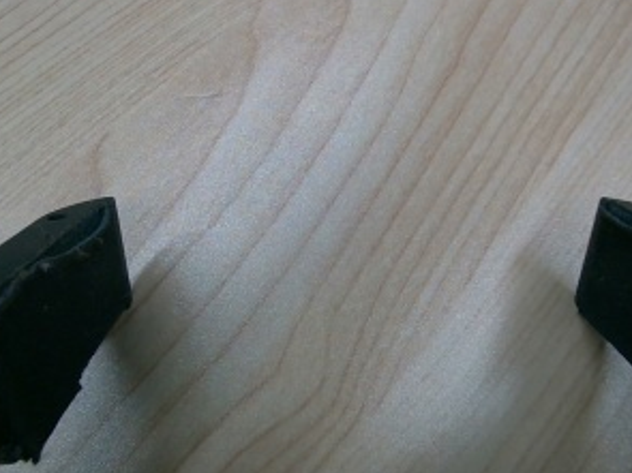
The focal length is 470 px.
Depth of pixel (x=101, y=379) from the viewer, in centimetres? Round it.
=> 9 centimetres
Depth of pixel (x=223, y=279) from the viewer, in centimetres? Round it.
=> 10 centimetres
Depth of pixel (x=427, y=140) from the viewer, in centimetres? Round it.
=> 11 centimetres
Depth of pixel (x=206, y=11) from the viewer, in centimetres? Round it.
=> 12 centimetres
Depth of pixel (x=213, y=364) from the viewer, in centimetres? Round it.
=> 9 centimetres
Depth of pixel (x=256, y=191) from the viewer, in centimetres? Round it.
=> 10 centimetres
